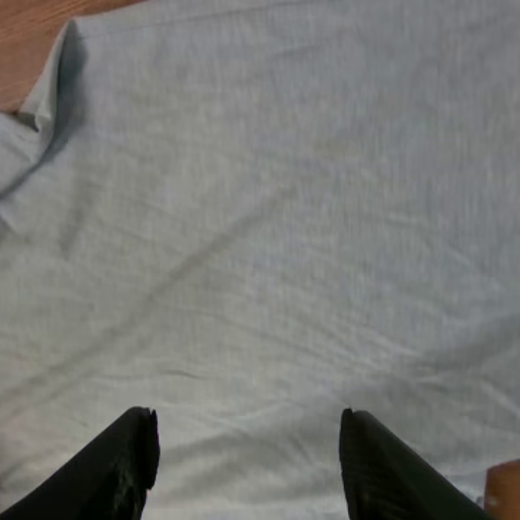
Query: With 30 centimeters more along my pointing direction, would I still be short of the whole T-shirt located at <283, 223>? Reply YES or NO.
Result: NO
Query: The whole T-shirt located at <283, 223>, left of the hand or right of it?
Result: right
